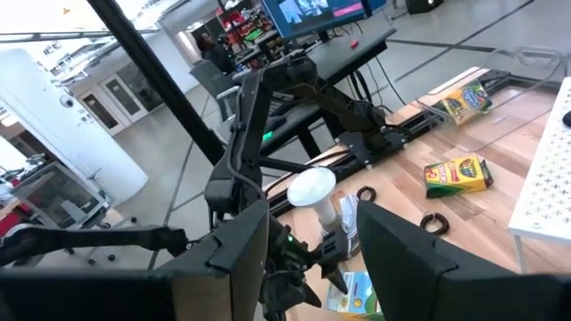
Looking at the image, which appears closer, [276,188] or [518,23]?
[276,188]

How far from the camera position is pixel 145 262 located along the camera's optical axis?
2905mm

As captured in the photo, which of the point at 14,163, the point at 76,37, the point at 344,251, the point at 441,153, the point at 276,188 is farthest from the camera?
the point at 76,37

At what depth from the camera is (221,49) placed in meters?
3.720

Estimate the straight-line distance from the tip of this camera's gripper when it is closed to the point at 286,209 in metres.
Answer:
0.689

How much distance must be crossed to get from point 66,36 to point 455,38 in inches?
216.48

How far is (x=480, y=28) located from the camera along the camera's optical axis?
321.1 cm

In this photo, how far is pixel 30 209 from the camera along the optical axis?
295.5cm

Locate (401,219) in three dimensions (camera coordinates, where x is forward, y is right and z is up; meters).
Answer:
(0.086, 0.035, -0.017)

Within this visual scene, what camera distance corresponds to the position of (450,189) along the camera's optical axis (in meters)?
0.558

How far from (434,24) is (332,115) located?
12.847 ft

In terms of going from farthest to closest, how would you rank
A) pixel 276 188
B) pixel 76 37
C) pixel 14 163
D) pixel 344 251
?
pixel 76 37
pixel 14 163
pixel 276 188
pixel 344 251

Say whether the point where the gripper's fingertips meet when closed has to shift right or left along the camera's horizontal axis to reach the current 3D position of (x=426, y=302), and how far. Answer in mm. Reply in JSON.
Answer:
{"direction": "right", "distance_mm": 20}

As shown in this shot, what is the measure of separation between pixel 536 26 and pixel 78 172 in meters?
5.149

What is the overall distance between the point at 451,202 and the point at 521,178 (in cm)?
12.3

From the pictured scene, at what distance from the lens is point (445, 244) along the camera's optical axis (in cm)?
7.0

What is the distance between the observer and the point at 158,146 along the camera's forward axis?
516.0 cm

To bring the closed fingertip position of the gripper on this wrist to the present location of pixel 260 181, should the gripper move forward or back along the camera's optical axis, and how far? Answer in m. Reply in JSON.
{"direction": "forward", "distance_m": 0.315}

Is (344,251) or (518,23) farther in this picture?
(518,23)

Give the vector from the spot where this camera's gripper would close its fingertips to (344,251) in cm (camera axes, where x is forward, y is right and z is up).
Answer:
(30.6, 7.4, -11.0)

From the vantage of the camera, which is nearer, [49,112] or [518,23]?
[518,23]

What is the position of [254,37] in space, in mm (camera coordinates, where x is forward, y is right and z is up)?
(4130, -438, 1783)

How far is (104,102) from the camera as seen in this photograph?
4963mm

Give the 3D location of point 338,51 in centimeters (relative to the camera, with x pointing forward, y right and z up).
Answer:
(129.3, 23.7, 49.4)

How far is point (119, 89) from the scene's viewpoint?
505.5cm

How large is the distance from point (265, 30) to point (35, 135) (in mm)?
3163

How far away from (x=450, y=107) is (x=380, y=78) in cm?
305.7
